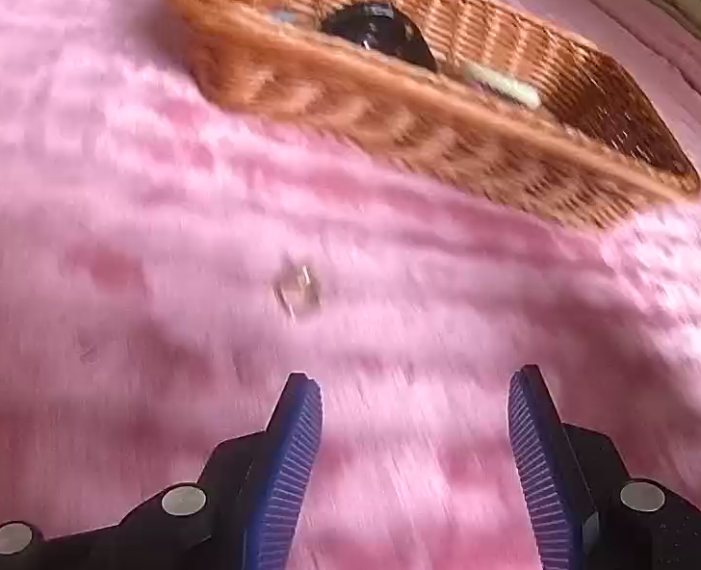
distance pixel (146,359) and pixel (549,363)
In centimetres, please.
I get 15.0 cm.
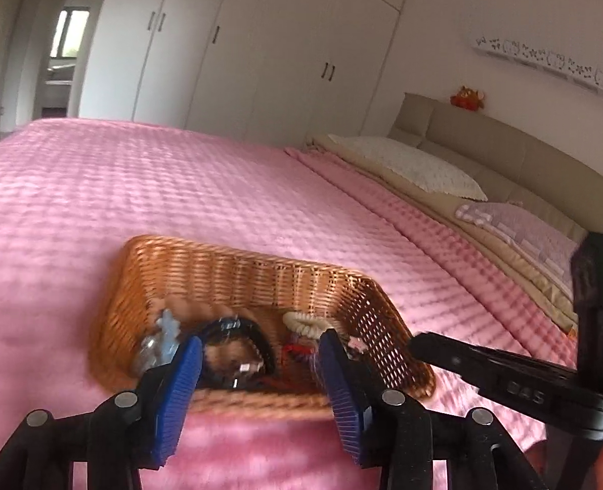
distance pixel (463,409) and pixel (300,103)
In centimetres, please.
I get 217.0 cm.
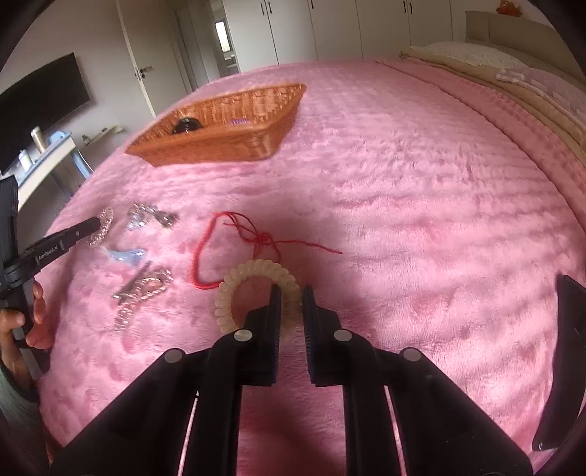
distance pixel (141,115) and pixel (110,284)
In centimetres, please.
I get 233.1 cm.
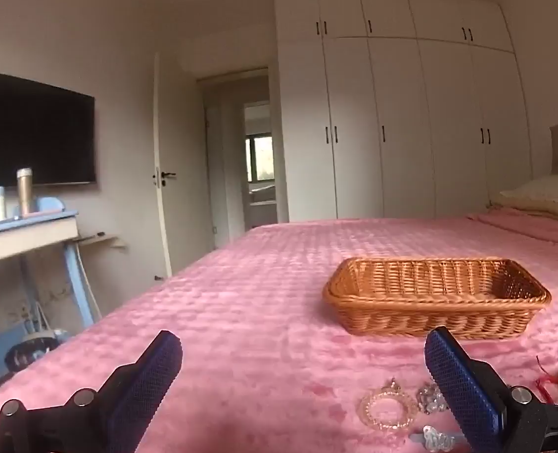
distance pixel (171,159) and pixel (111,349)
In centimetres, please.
I get 230.2 cm.
